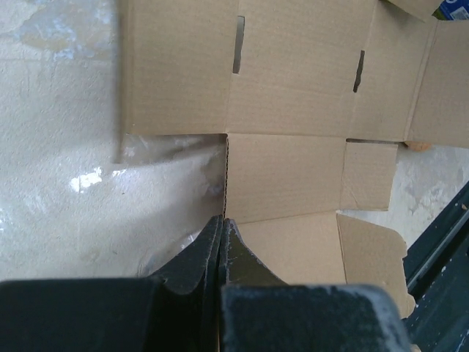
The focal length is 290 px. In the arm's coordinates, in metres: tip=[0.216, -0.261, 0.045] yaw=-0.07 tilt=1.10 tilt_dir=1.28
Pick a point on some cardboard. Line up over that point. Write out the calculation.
Cardboard: at (331, 71)
Spot straight below the gripper: (200, 228)
Gap right in the image: about 0.077 m
Gap up in the image: about 0.107 m
Image right, in the arm's axes = (cos(yaw), sin(yaw)) = (cos(-0.07), sin(-0.07)) = (0.998, -0.070)
Image up, in the arm's axes = (-sin(yaw), cos(yaw)) = (0.070, 0.998)
Move = gap right * image right + gap up * image up = 0.077 * (0.998, -0.070) + 0.107 * (0.070, 0.998) = (0.084, 0.101) m
Goal = tip + move = (0.216, -0.261) + (0.084, 0.101) = (0.300, -0.160) m
Length of the move = sqrt(0.084^2 + 0.101^2) = 0.131 m
Lined up to begin with (within 0.02 m)? 0.131 >= 0.02, so no
